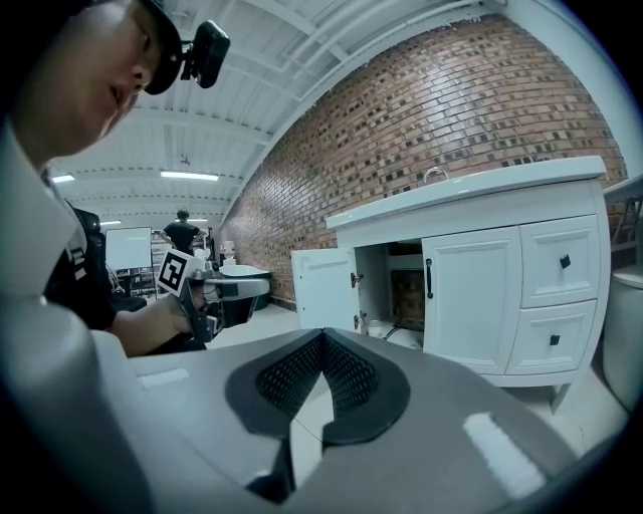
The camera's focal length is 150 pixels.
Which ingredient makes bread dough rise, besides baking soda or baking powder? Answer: Yeast
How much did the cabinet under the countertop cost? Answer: I can't tell its price from the photo.
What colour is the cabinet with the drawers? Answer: White
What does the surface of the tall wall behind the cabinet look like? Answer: It is covered in rows of reddish-brown bricks with some darker ones scattered among them.
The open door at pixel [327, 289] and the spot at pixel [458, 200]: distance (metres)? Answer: 0.48
